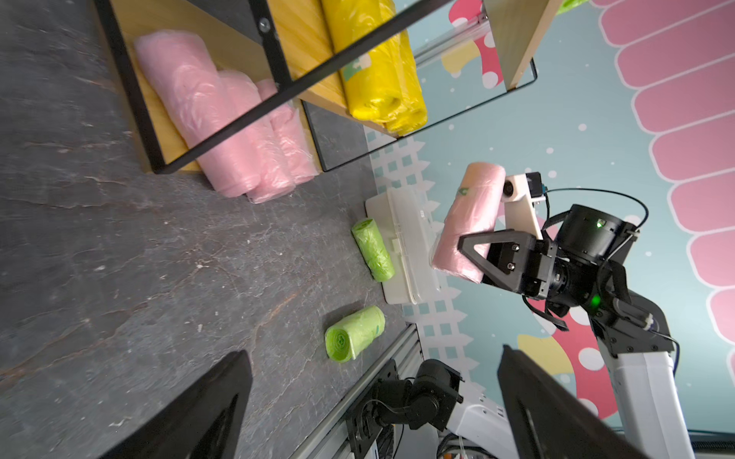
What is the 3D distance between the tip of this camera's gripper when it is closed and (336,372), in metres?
0.350

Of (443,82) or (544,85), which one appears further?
(443,82)

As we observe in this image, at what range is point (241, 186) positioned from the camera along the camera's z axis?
26.5 centimetres

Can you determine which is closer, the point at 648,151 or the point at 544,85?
the point at 648,151

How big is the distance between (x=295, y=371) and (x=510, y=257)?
11.73 inches

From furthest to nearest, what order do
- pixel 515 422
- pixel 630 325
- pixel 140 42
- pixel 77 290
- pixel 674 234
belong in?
pixel 674 234, pixel 630 325, pixel 140 42, pixel 77 290, pixel 515 422

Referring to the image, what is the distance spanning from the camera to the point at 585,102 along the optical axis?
24.47 inches

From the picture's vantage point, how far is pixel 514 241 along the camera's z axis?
12.35 inches

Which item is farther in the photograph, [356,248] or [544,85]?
[544,85]

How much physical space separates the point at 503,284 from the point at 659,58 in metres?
0.691

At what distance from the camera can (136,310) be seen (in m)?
0.202

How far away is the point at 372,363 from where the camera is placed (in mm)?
499

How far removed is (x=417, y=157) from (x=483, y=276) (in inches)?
21.26

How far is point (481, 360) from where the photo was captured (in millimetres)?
698

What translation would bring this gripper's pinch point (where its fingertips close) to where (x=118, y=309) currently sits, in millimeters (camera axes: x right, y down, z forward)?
(-191, 11, 98)

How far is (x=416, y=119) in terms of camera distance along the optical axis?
34.8cm

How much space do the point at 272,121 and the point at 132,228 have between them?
19.1 centimetres

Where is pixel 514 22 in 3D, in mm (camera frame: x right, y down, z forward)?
(139, -182, 248)

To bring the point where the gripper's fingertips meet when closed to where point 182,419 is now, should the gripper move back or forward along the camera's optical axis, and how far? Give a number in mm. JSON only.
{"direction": "back", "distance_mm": 26}

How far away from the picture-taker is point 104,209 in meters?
0.200

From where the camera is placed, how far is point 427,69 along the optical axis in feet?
2.609

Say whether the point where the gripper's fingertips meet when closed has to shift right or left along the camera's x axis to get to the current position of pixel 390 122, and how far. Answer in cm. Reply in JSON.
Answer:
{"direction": "right", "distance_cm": 2.5}

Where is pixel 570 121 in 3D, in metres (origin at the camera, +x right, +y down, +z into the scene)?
(0.493, -0.233, 0.632)

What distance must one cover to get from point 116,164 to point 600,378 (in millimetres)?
921

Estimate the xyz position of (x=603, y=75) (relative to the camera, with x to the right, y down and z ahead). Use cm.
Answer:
(55.6, -32.9, 61.0)

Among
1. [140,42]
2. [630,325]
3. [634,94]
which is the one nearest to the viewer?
[140,42]

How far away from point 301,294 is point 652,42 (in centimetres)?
90.2
